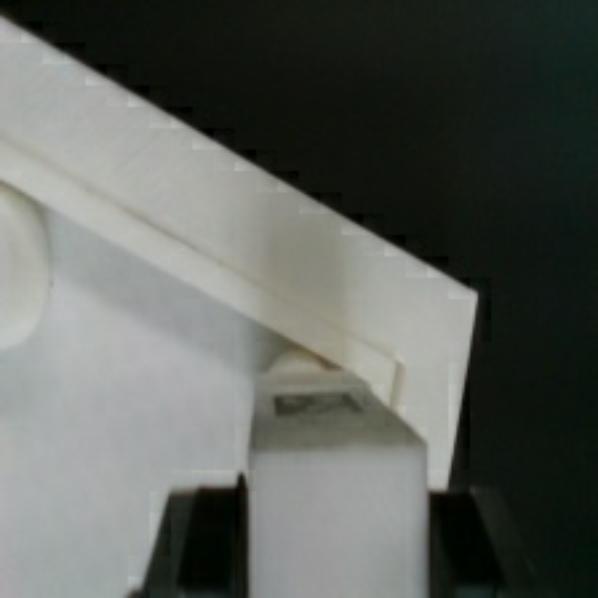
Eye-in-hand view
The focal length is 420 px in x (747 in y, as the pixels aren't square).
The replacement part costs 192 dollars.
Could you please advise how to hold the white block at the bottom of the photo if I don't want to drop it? Grip it firmly by opposite sides.
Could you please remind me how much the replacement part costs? 192 dollars
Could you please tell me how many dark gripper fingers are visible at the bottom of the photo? There are two dark gripper fingers visible.
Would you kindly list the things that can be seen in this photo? There is a white block between dark gripper fingers, a pale tray-like object with a raised rim, rounded cream-coloured shapes and a dark background.
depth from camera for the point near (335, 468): That's 2.6 inches.
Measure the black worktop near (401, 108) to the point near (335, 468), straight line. Around 4.6 inches.
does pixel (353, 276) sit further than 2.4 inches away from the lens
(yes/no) Yes
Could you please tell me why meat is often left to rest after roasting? Resting helps the meat keep its juices when it is cut.
